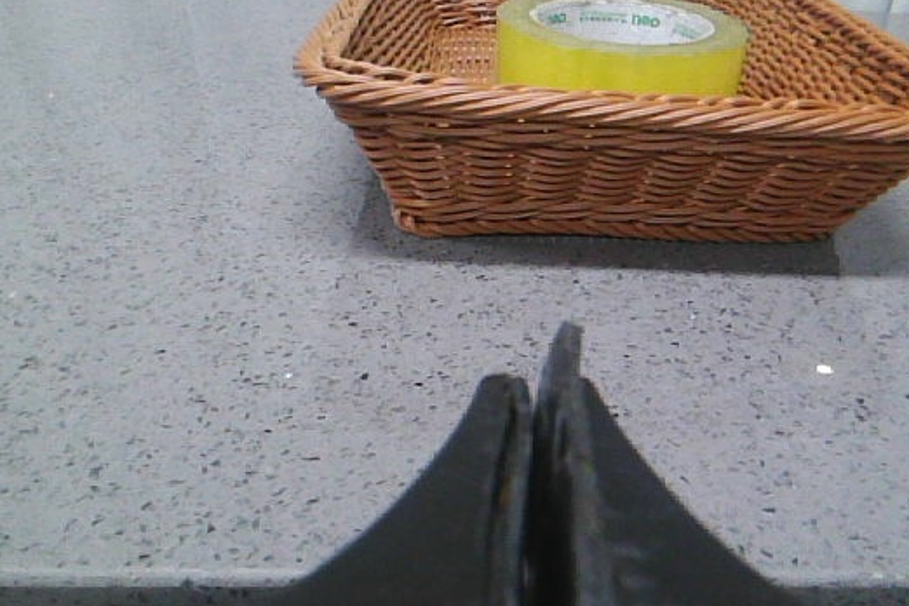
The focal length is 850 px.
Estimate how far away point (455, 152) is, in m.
0.28
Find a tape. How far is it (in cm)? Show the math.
Pixel: (575, 39)
Opposite edges: (497, 36), (744, 46)
Span in the image = sqrt((744 - 497)^2 + (46 - 36)^2) = 247 px
Physical span ≈ 10.4 cm
Depth = focal length * physical span / span in the image = 850 * 10.4 / 247 = 35.8 cm
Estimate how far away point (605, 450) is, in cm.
9.4
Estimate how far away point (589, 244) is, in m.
0.32
